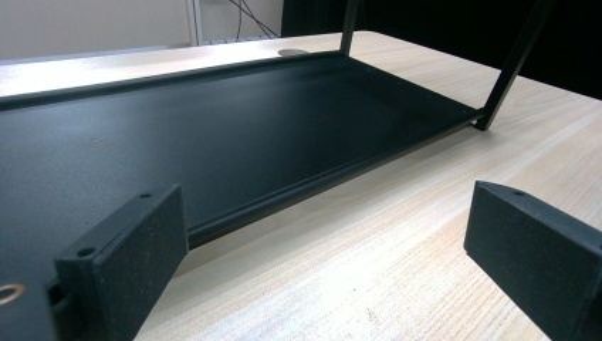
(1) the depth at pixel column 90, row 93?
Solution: 11 inches
